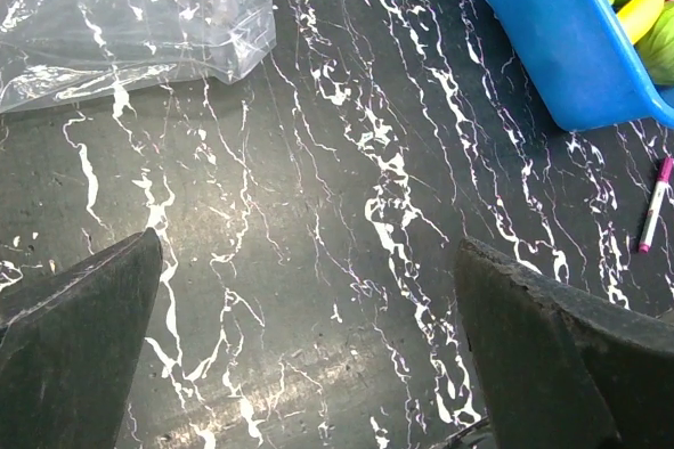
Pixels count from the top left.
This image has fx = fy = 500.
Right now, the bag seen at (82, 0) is 34.6 cm from the gripper tips.
